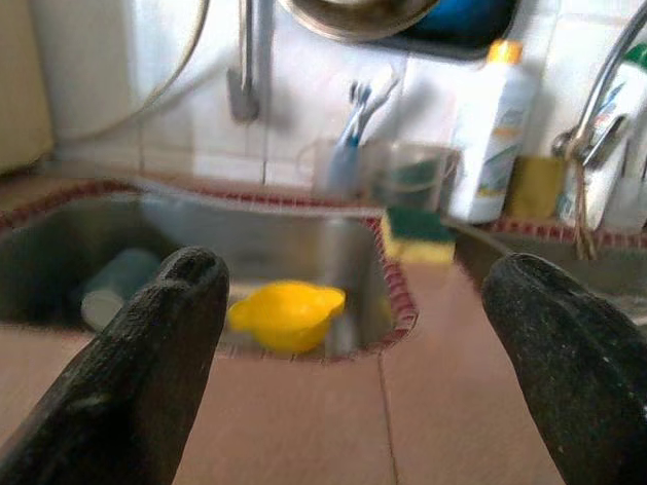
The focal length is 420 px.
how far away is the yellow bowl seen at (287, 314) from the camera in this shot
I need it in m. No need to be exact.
approximately 0.52 m
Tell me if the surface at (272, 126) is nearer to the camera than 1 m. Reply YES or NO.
YES
